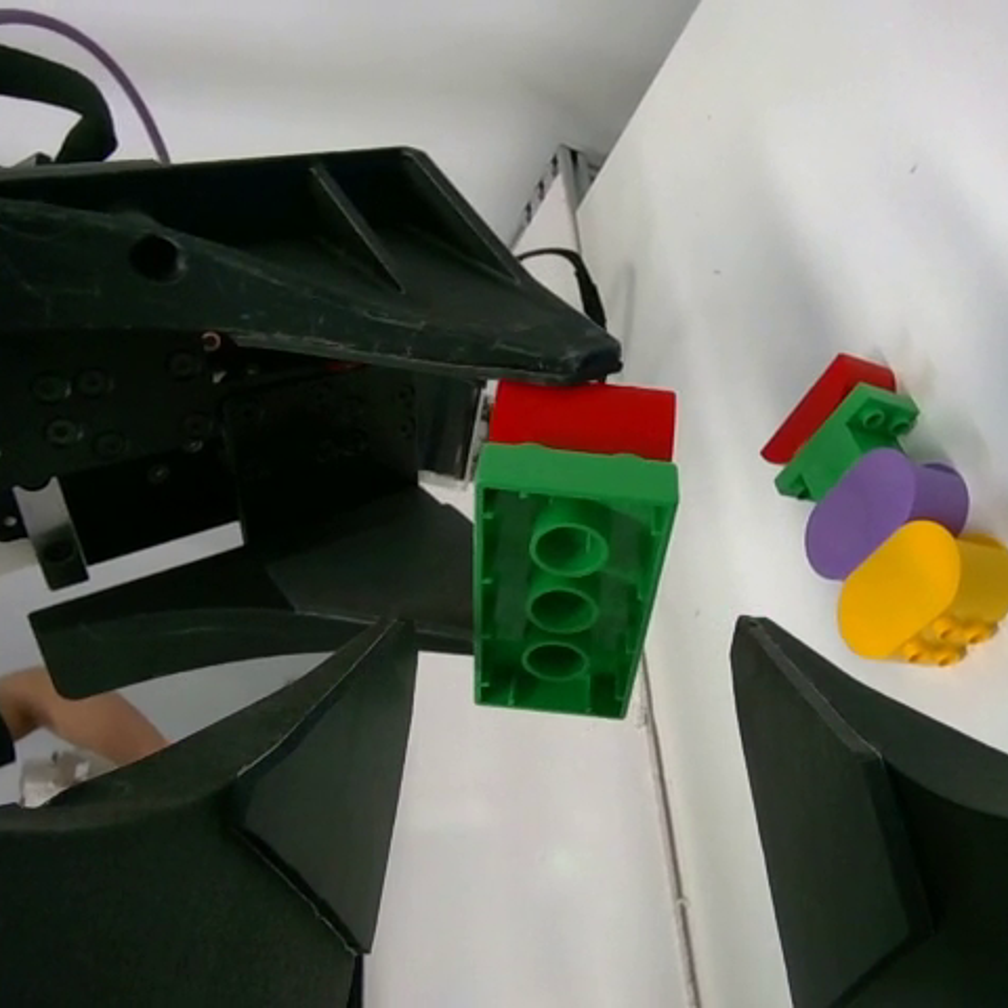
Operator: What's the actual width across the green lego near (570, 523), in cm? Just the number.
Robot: 3.1
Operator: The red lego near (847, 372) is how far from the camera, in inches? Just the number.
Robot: 14.1
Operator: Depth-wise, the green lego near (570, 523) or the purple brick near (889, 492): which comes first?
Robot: green lego
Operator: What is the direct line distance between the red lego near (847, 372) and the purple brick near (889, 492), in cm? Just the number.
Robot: 6.3
